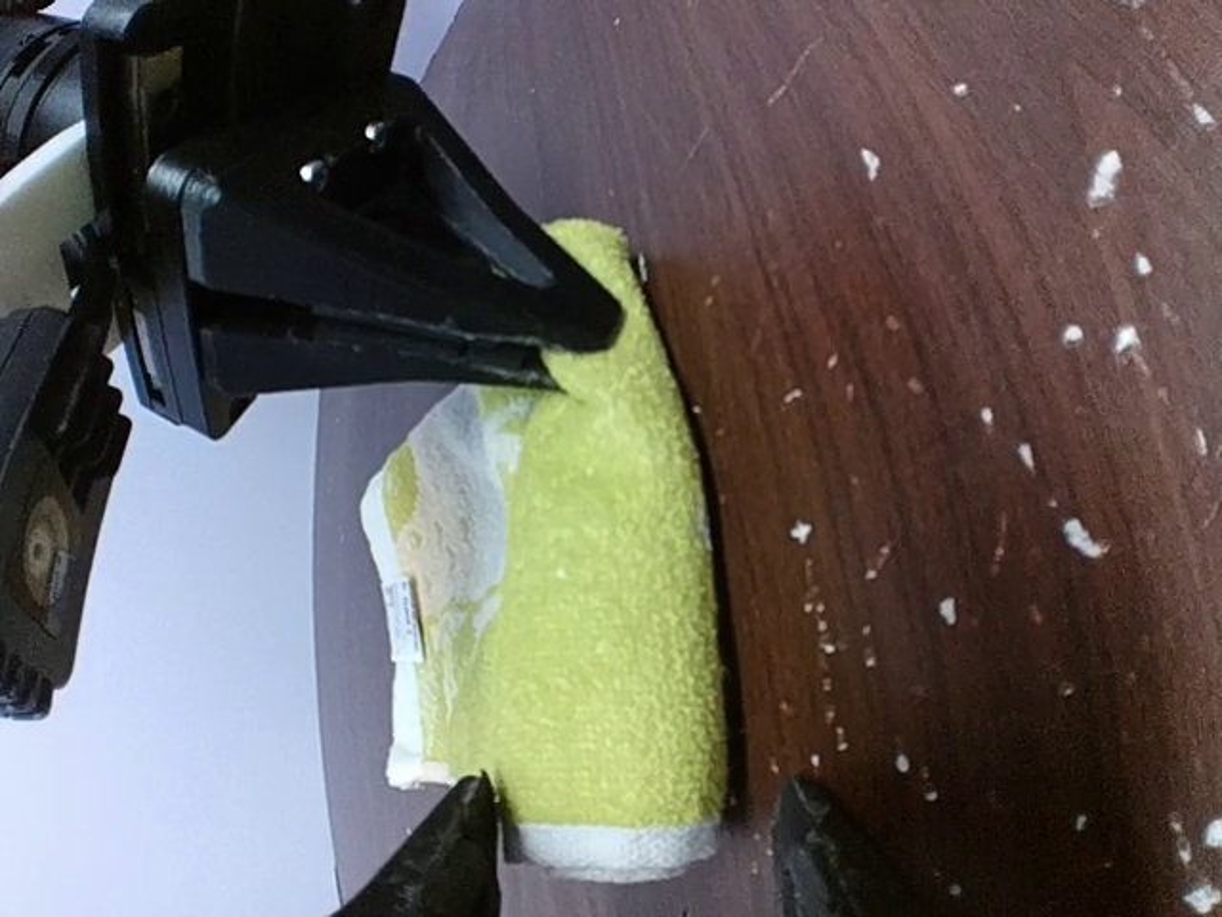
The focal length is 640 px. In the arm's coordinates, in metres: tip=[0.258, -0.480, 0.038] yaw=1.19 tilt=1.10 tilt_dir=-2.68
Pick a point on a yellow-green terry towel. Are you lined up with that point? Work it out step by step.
Yellow-green terry towel: pixel (537, 524)
Spot straight below the gripper: (634, 810)
Gap right in the image ≈ -0.018 m
Gap up in the image ≈ 0.047 m
Image right, in the arm's axes = (cos(yaw), sin(yaw)) = (cos(1.19), sin(1.19)) = (0.372, 0.928)
Image up, in the arm's axes = (-sin(yaw), cos(yaw)) = (-0.928, 0.372)
Move = gap right × image right + gap up × image up = -0.018 × (0.372, 0.928) + 0.047 × (-0.928, 0.372) = (-0.050, 0.001) m
Goal = tip + move = (0.258, -0.480) + (-0.050, 0.001) = (0.208, -0.479) m
Distance to move = √((-0.050)² + 0.001²) = 0.050 m
Lined up (within 0.02 m)? 0.050 ≥ 0.02, so no
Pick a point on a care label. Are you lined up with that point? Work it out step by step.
Care label: pixel (401, 600)
Spot straight below the gripper: (634, 810)
Gap right in the image ≈ -0.150 m
Gap up in the image ≈ 0.035 m
Image right, in the arm's axes = (cos(yaw), sin(yaw)) = (cos(1.19), sin(1.19)) = (0.372, 0.928)
Image up, in the arm's axes = (-sin(yaw), cos(yaw)) = (-0.928, 0.372)
Move = gap right × image right + gap up × image up = -0.150 × (0.372, 0.928) + 0.035 × (-0.928, 0.372) = (-0.088, -0.126) m
Goal = tip + move = (0.258, -0.480) + (-0.088, -0.126) = (0.170, -0.606) m
Distance to move = √((-0.088)² + (-0.126)²) = 0.154 m
Lined up (within 0.02 m)? 0.154 ≥ 0.02, so no
